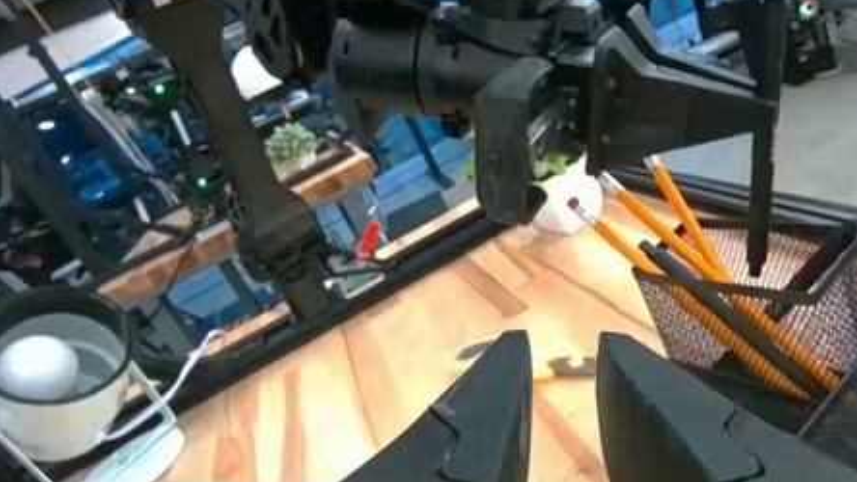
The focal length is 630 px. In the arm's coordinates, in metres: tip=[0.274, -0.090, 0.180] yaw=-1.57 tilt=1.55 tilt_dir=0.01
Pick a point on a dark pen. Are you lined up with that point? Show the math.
Dark pen: at (761, 143)
Going straight down, the gripper lands: below the picture
Offset right in the picture ≈ 0.085 m
Offset up in the picture ≈ 0.170 m
Picture right, in the arm's axes = (cos(yaw), sin(yaw)) = (cos(-1.57), sin(-1.57)) = (0.001, -1.000)
Picture up, in the arm's axes = (-sin(yaw), cos(yaw)) = (1.000, 0.001)
Move = offset right · picture right + offset up · picture up = 0.085 · (0.001, -1.000) + 0.170 · (1.000, 0.001) = (0.170, -0.085) m
New position = tip + move = (0.274, -0.090) + (0.170, -0.085) = (0.444, -0.175) m
Length of the move = √(0.170² + (-0.085)²) = 0.190 m
Lined up (within 0.02 m)? 0.190 ≥ 0.02, so no
